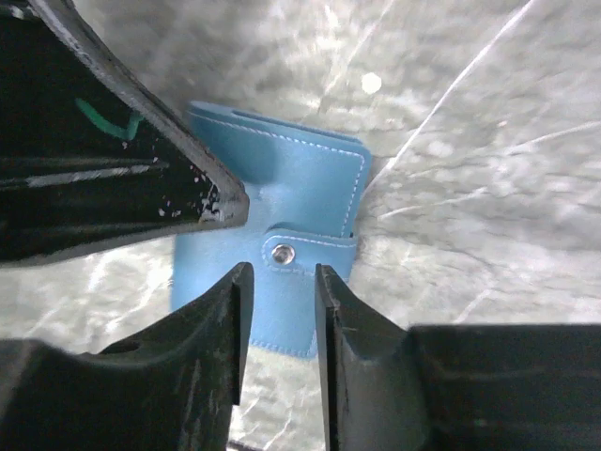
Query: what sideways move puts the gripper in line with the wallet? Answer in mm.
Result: Around 5 millimeters right.
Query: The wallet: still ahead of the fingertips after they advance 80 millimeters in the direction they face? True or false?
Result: false
